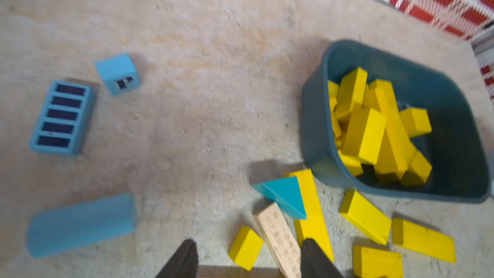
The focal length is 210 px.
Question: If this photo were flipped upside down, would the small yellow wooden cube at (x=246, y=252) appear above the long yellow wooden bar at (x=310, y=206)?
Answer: yes

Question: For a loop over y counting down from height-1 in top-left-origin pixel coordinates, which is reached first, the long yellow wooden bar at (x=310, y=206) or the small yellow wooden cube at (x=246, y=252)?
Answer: the small yellow wooden cube

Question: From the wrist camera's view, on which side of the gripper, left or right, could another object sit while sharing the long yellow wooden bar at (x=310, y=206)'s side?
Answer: right

